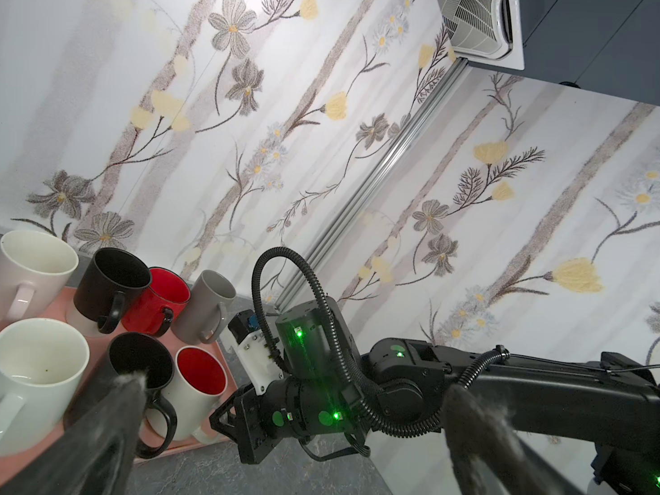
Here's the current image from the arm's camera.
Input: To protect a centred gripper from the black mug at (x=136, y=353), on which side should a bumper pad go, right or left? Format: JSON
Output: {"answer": "left"}
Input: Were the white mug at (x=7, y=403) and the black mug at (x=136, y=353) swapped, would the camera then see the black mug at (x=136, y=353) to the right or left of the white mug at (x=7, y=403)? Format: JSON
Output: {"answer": "left"}
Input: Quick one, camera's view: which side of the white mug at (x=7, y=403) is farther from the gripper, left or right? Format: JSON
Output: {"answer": "left"}
